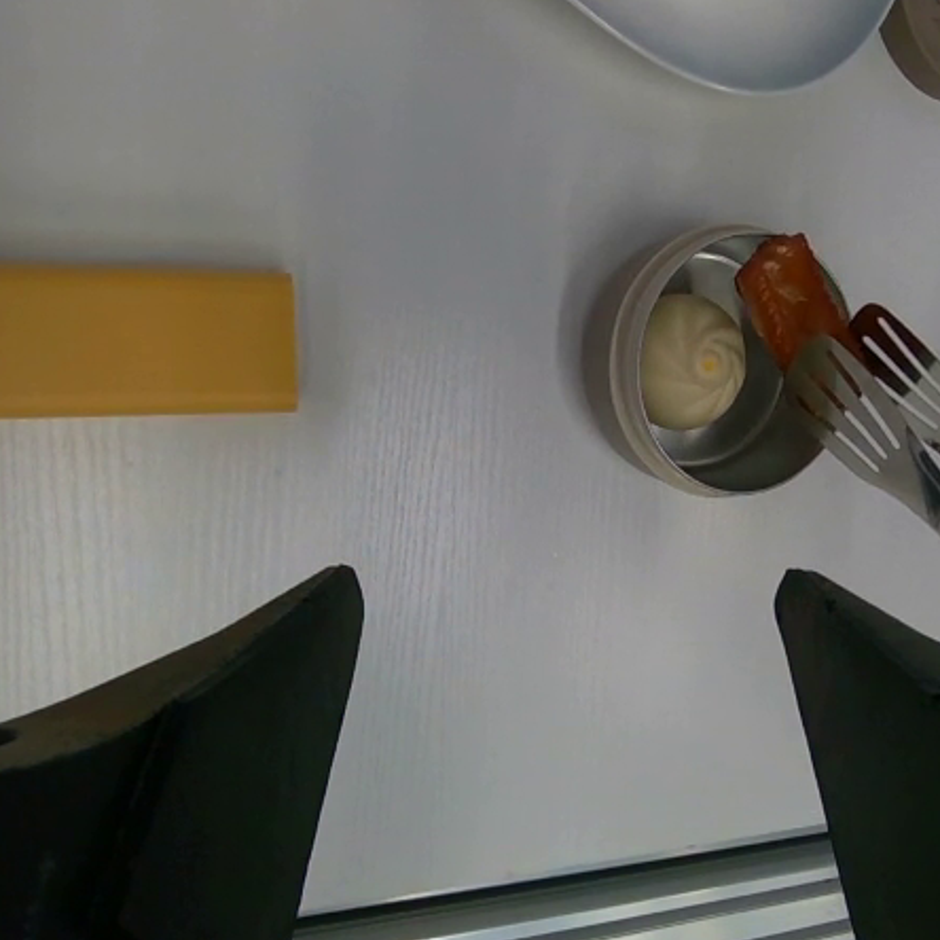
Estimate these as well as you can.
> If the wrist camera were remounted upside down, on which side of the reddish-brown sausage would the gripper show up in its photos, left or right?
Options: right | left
right
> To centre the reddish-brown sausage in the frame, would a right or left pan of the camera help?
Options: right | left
right
